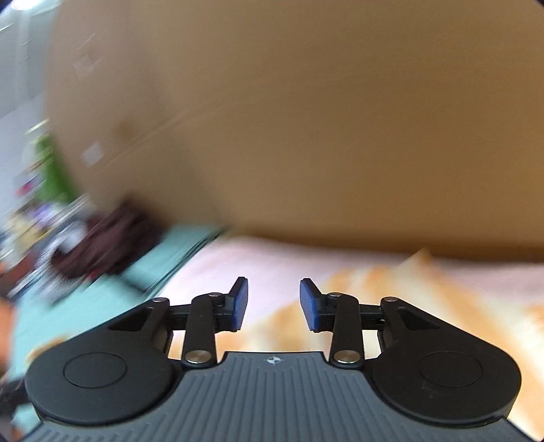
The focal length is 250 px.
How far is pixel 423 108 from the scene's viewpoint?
4.22 inches

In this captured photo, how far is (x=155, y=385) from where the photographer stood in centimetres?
4.4

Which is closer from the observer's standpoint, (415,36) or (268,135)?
(415,36)

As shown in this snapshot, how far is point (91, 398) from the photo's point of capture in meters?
0.034

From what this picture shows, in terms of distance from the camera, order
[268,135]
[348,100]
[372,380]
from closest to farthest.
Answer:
[372,380]
[348,100]
[268,135]

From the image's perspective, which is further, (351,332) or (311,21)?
(311,21)

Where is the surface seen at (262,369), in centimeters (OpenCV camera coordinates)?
(-0.4, 3.4, 5.5)

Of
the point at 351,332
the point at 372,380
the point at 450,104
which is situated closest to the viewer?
the point at 372,380

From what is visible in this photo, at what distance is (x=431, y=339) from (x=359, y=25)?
13.9 cm

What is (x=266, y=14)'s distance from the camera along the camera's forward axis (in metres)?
0.112

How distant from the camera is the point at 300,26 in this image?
0.109 meters

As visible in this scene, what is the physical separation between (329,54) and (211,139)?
0.146m

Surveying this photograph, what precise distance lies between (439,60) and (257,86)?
0.119 meters

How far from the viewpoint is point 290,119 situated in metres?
0.163

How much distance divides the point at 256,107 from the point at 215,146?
0.248ft

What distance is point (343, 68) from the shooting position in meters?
0.117

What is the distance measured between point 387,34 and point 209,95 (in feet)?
0.487

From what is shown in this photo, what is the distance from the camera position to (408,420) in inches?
1.42

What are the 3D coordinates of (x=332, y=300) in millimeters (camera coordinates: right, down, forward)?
(21, 28, 93)

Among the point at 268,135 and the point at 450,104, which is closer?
the point at 450,104

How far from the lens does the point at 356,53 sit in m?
0.106

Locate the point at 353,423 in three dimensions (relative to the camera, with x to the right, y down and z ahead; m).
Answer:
(0.015, 0.039, 0.038)
